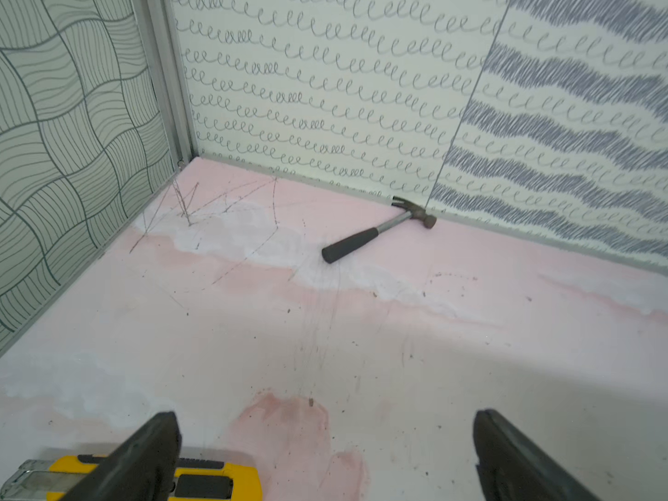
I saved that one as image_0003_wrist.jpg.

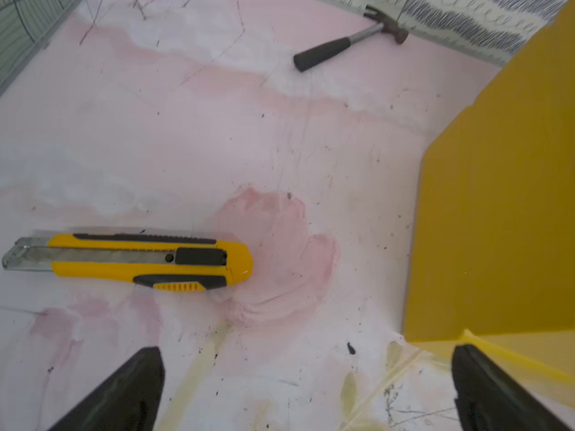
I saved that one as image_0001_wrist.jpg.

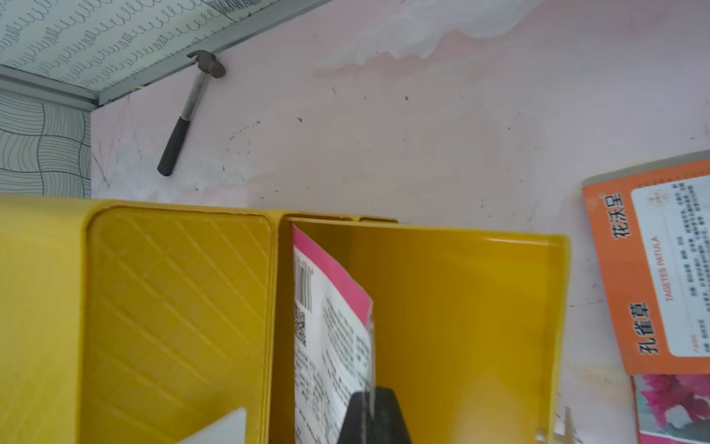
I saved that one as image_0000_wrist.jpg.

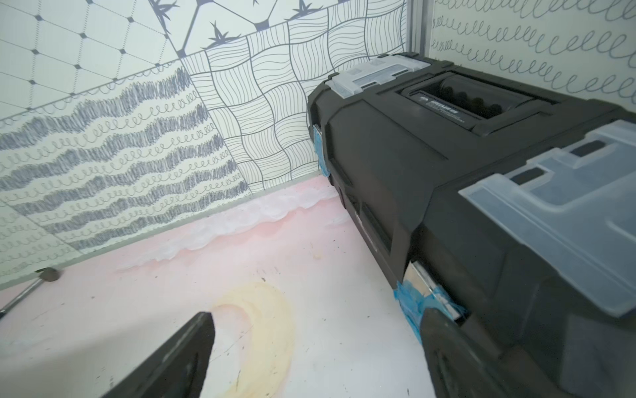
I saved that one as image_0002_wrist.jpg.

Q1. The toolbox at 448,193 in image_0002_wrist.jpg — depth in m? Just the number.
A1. 0.148

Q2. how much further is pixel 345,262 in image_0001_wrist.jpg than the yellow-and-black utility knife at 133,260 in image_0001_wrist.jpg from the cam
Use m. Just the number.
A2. 0.040

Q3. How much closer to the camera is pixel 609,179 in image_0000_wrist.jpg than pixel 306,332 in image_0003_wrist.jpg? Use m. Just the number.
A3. 0.087

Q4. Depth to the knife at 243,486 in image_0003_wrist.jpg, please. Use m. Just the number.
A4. 0.199

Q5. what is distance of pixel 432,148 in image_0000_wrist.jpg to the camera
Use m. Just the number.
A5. 0.274

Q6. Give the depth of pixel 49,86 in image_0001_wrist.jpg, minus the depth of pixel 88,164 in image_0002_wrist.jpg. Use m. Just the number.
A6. -0.119

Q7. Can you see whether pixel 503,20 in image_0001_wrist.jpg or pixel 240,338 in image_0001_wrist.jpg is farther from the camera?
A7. pixel 503,20 in image_0001_wrist.jpg

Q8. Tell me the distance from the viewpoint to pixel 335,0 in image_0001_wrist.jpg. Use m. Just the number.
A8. 0.406

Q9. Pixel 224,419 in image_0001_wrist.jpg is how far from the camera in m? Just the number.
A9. 0.214

